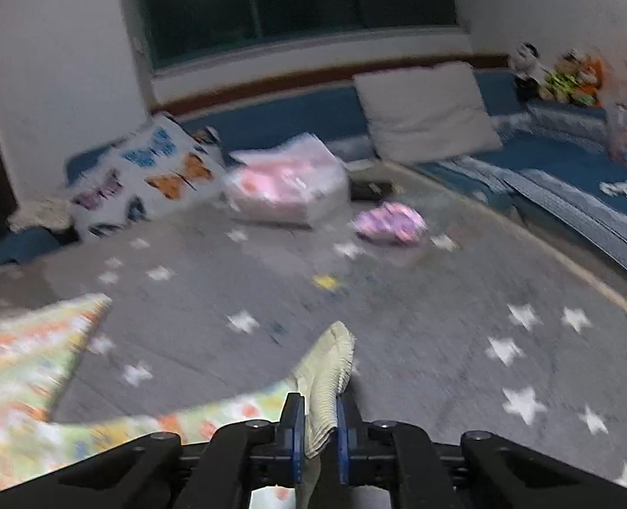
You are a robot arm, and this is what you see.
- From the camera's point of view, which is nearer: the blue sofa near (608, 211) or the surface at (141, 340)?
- The surface at (141, 340)
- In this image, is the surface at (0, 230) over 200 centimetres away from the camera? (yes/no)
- Yes
